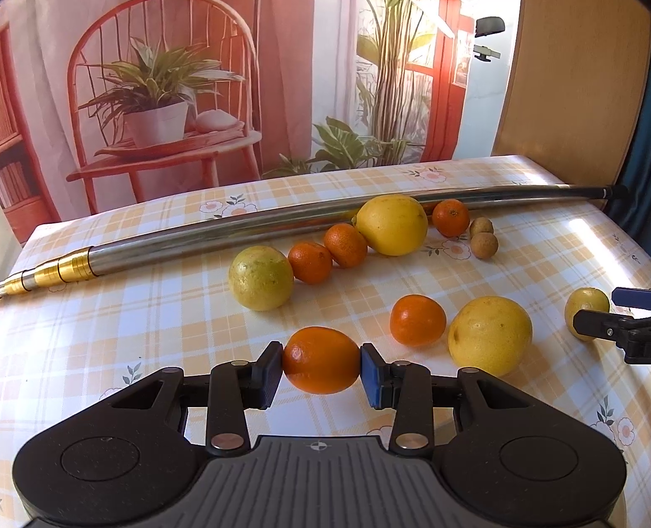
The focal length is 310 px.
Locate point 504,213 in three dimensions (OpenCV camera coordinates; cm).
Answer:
(22.8, -6.6, 35.1)

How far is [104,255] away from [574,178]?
2.733 feet

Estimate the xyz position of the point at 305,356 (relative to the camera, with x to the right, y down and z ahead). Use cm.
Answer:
(-0.9, 4.1, 13.5)

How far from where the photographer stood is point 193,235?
10.24 inches

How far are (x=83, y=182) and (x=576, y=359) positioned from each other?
2.920ft

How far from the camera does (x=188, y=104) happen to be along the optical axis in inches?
20.98

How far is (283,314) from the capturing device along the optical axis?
0.229m

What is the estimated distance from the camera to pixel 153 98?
49.7 centimetres

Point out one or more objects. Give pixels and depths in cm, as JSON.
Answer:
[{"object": "orange mandarin", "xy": [321, 359], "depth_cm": 13.4}, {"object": "long metal pole", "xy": [250, 235], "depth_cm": 27.5}, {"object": "checked tablecloth", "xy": [158, 327], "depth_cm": 21.3}, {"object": "large lemon", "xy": [391, 225], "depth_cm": 25.0}, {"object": "green-yellow citrus", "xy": [261, 278], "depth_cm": 21.0}, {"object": "big yellow lemon", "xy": [489, 335], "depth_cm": 16.3}]

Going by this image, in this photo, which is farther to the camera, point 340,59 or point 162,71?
point 340,59

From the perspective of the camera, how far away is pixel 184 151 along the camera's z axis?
594mm

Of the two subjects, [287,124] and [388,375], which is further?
[287,124]

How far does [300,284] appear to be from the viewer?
0.825ft

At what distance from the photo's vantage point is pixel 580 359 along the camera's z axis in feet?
0.639

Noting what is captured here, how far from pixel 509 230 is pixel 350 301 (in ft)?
0.744

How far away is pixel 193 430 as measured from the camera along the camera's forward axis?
15.7 cm

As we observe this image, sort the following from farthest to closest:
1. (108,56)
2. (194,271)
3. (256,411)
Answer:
(108,56) > (194,271) > (256,411)

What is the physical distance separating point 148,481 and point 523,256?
355mm
